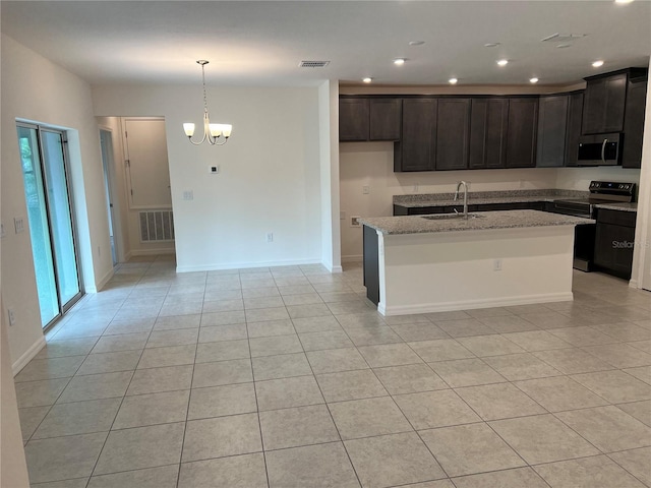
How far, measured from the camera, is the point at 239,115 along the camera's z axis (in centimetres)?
612

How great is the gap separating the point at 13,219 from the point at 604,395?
4338 millimetres

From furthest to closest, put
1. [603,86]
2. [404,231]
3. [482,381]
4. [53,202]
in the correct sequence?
[603,86] > [53,202] > [404,231] > [482,381]

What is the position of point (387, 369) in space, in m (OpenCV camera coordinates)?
(0.44, 0.90, 3.23)

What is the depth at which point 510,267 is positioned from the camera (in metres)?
4.50

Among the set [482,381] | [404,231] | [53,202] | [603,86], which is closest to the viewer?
[482,381]

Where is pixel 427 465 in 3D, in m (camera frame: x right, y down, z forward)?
(0.50, 1.08, 2.22)

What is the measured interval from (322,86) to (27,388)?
185 inches

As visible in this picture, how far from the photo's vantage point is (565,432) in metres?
2.45

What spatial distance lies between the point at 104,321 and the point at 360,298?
2.59m

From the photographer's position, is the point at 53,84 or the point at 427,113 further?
the point at 427,113

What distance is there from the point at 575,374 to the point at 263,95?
4943mm

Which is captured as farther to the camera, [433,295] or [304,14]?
[433,295]

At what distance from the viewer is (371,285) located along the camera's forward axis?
468cm

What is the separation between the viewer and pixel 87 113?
5.57 meters

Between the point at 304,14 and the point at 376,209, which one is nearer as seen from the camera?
the point at 304,14

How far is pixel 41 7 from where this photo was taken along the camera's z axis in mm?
2908

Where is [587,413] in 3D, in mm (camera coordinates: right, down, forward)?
(1519, 982, 2625)

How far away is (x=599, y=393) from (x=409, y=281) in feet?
6.02

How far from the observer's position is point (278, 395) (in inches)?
115

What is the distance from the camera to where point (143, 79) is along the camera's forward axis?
5426mm

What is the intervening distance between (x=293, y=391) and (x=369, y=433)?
0.66m

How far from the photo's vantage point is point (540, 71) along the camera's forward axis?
18.2 feet
